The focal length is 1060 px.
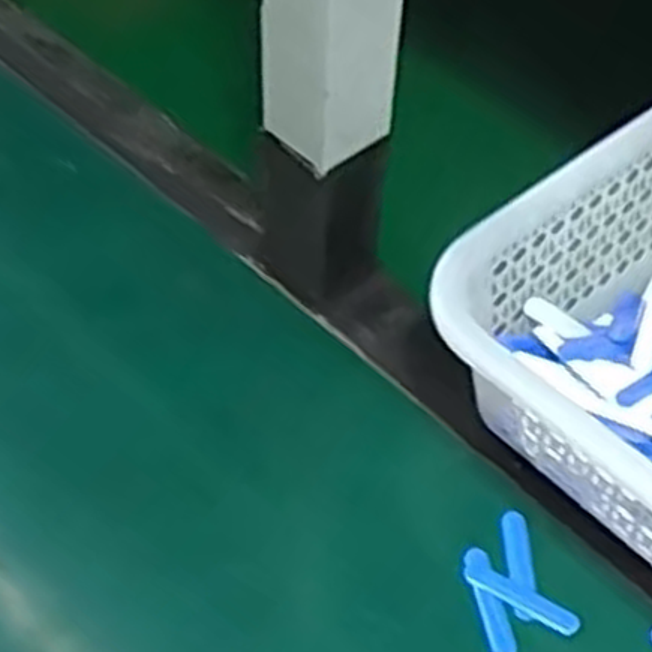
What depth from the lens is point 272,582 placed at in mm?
454

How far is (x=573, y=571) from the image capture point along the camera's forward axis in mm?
452

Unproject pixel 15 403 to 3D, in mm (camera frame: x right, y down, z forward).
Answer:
(-155, 39, 519)

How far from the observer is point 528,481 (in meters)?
0.484

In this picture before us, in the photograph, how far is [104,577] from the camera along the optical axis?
45.5cm

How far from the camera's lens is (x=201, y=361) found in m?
0.528

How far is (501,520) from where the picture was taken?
464 millimetres

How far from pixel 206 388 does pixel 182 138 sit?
0.157 m

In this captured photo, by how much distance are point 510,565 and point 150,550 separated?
0.160 metres

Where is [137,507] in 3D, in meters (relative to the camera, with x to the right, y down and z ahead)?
(-0.089, 0.086, 0.489)

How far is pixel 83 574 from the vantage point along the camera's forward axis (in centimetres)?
45.5

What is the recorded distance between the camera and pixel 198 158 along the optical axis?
603 millimetres

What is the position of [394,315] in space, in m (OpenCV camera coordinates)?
(0.034, -0.004, 0.545)

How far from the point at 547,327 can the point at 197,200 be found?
217mm

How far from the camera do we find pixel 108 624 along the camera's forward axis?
1.434ft
